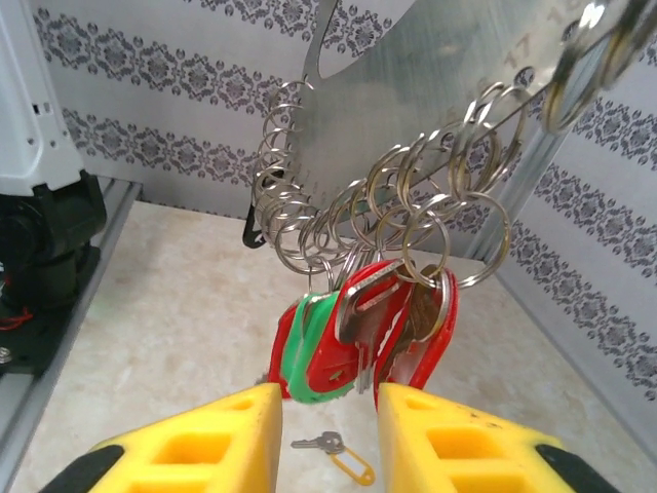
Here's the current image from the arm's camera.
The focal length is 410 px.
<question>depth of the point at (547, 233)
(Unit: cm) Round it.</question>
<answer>Around 79 cm</answer>
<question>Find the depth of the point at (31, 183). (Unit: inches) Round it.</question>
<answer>Around 13 in</answer>
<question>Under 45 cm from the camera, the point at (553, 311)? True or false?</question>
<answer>False</answer>
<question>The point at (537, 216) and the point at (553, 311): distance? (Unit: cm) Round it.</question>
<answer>Around 20 cm</answer>
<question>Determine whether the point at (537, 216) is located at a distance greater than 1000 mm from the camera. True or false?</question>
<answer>False</answer>
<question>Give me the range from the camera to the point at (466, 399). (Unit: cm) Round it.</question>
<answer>Around 52 cm</answer>
